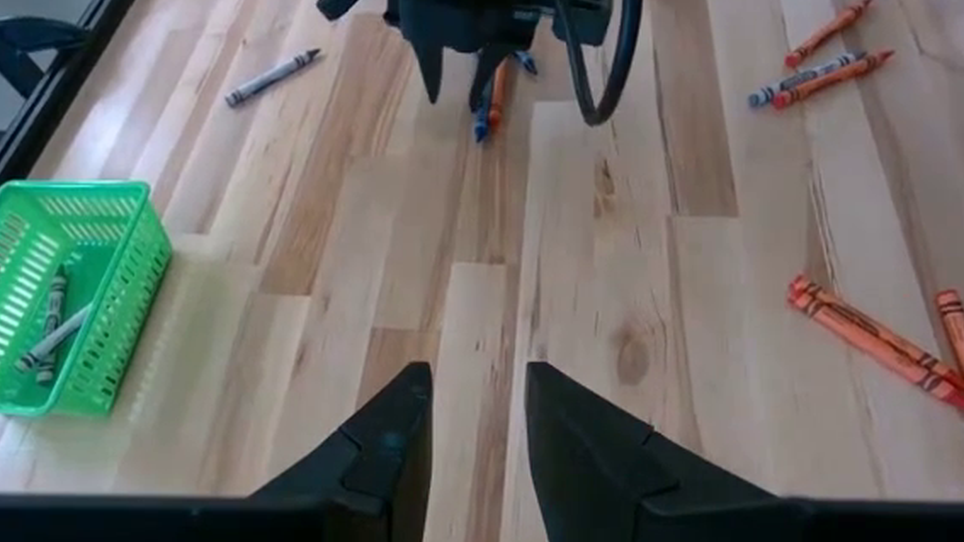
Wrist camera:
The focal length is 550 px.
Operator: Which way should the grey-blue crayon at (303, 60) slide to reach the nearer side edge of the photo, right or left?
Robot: Left.
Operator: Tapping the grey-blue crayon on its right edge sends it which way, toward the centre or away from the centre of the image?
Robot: Away from the centre.
